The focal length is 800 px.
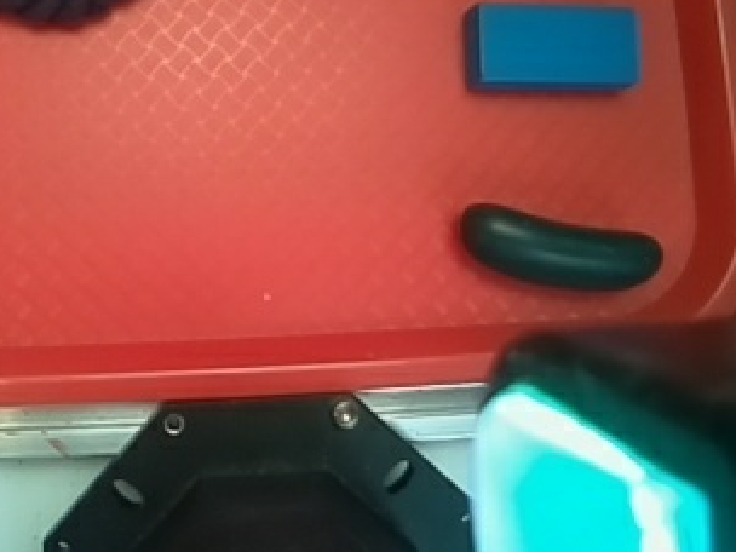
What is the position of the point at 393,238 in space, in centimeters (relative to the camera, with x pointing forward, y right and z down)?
(31.3, 1.0, -1.4)

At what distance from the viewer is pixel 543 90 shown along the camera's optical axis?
1.059 ft

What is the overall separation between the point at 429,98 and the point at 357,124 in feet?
0.10

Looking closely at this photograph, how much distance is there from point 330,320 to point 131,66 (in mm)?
123

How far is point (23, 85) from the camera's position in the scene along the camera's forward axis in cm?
28.1

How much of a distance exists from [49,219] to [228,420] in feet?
0.33

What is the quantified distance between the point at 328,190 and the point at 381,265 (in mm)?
35

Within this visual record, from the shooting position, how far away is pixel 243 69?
0.980ft

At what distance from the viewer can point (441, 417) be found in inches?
12.41

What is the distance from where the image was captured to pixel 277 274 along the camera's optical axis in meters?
0.30

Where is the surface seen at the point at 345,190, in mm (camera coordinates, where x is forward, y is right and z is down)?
(308, -8, -32)

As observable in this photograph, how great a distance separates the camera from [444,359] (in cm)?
30.4

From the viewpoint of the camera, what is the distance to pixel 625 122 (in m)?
0.33

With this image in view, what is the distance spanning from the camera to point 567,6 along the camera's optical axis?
0.33 m

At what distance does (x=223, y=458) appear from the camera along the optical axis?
28.6 cm

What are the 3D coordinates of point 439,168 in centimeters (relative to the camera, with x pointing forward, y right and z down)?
(31.5, 2.8, -4.1)

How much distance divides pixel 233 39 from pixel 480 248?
0.395ft

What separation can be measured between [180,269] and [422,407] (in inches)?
4.07
